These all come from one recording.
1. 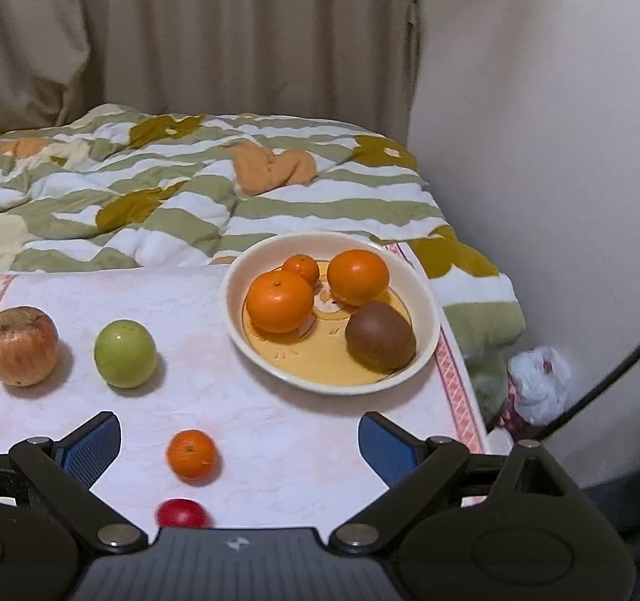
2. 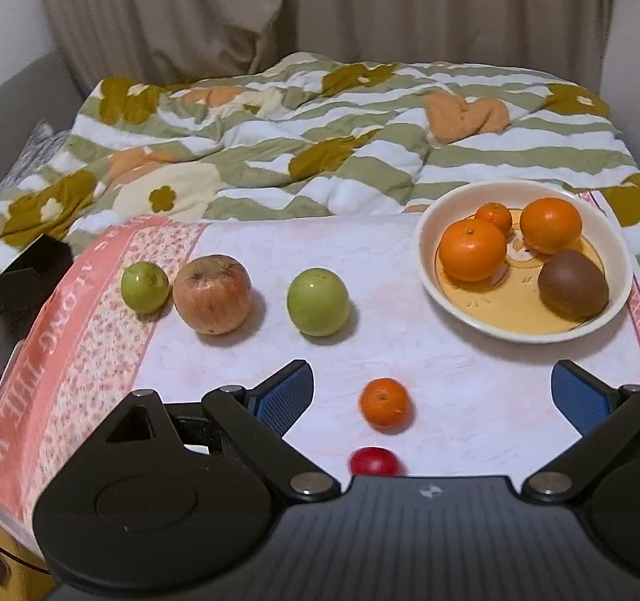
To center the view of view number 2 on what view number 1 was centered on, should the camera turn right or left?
right
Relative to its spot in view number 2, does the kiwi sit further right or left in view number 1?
left
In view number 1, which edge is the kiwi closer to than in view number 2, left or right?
left
